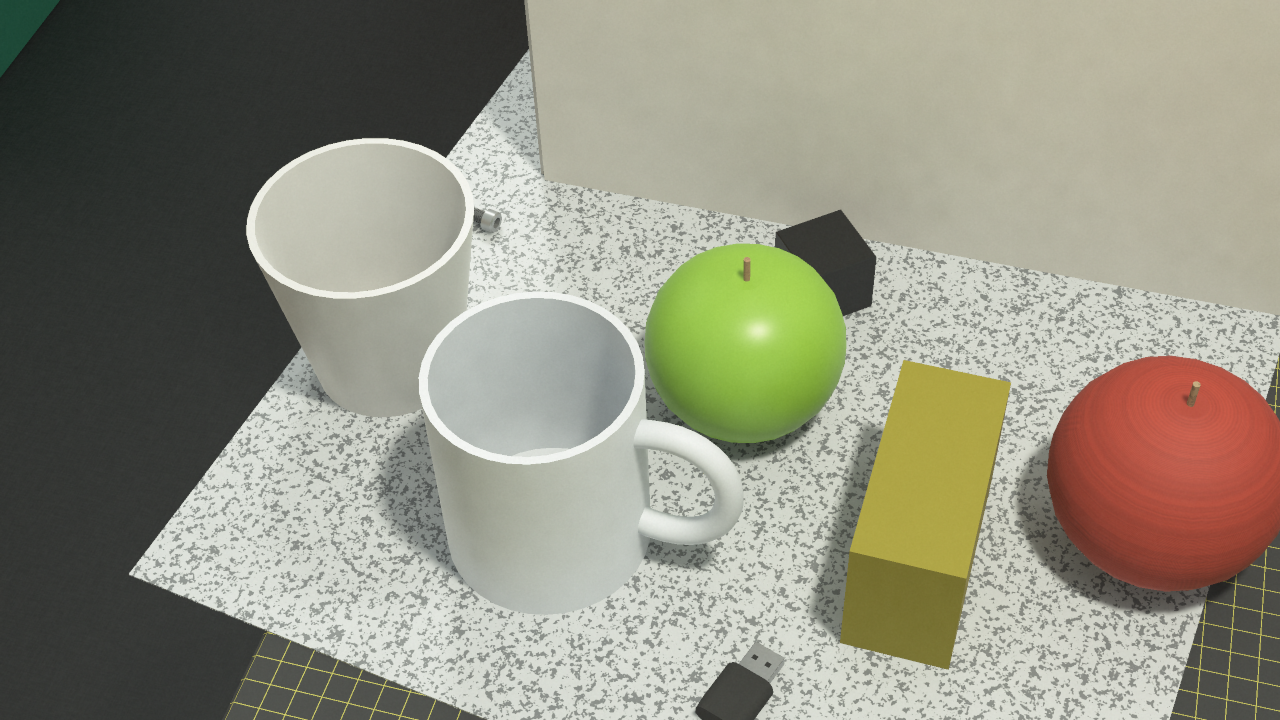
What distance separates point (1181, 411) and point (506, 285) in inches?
11.14

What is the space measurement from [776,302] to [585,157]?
0.159 meters

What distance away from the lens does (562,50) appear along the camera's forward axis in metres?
0.724

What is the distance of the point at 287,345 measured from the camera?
68.32 inches

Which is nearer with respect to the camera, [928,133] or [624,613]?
[624,613]

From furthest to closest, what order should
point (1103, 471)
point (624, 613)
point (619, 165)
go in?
point (619, 165), point (624, 613), point (1103, 471)

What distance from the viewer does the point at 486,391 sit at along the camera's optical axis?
2.116 ft

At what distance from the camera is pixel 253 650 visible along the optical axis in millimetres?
1511

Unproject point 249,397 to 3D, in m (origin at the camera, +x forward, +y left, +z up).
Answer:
(1.694, 0.370, -0.036)

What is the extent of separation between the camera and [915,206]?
73.2 centimetres

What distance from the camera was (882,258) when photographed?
0.747m

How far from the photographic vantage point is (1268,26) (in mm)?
621

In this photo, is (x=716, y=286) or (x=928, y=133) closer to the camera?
(x=716, y=286)

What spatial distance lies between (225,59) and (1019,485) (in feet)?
5.027

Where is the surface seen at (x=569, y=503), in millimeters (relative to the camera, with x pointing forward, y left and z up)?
(590, 23, -47)

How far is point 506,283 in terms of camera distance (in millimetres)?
744

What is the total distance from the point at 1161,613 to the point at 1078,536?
0.047m
